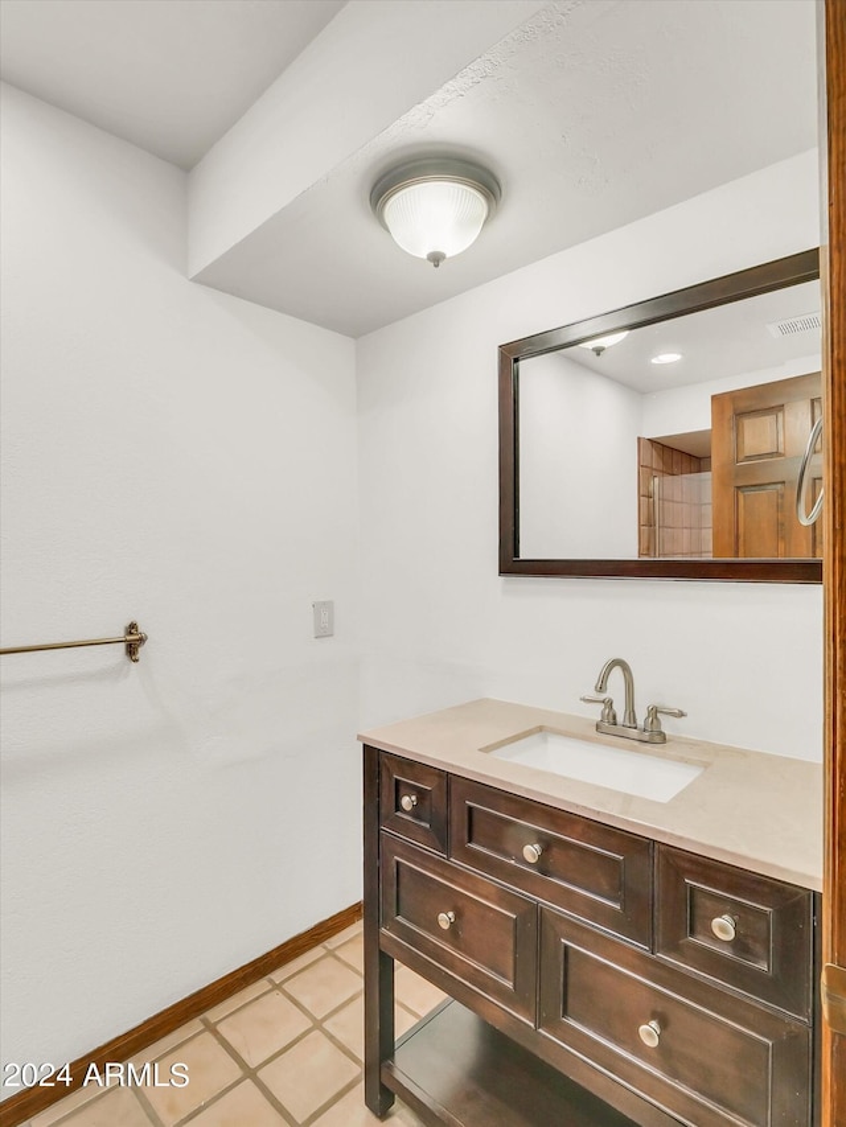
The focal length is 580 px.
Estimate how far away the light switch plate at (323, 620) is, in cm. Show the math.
Edge pixels: (323, 600), (324, 639)
True size ~ 14.3 cm
Size in pixels = sqrt((324 - 323)**2 + (639 - 600)**2) = 39 px
Distance = focal length * true size / size in pixels = 580 * 14.3 / 39 = 212.7 cm
